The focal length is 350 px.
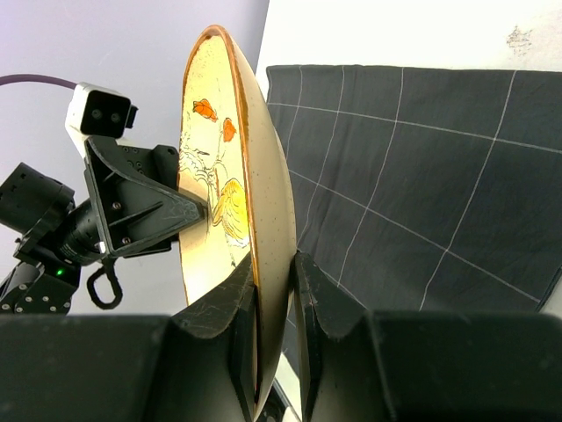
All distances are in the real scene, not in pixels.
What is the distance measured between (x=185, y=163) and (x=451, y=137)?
0.207 m

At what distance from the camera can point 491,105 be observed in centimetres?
24.4

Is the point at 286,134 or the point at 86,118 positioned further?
the point at 286,134

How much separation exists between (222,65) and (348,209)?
9.12 inches

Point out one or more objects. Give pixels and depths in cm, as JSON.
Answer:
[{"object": "plate", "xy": [263, 176], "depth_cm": 12.0}]

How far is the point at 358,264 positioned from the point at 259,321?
0.834 feet

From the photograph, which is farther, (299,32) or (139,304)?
(139,304)

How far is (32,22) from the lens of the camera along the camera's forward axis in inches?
20.22

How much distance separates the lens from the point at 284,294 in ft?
0.412

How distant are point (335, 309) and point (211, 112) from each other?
168 mm

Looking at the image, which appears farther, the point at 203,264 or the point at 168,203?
the point at 168,203

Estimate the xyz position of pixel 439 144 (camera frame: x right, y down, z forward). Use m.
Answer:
(0.132, -0.053, 0.281)

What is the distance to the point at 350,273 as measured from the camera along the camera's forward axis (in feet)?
1.173

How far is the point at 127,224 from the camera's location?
27.6cm

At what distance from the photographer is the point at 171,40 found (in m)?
0.602

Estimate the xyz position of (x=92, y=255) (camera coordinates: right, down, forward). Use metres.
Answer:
(-0.178, 0.044, 0.331)

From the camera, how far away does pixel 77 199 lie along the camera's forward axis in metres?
0.615

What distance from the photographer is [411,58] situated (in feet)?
1.040
